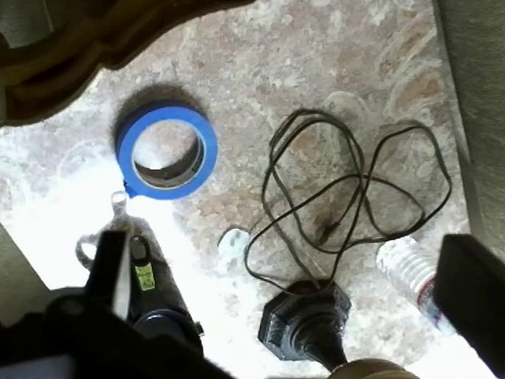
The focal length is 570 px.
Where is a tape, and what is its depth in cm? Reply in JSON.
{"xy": [169, 182], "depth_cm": 63.3}
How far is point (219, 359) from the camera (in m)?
0.781
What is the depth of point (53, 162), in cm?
60.8
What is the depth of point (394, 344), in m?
0.826
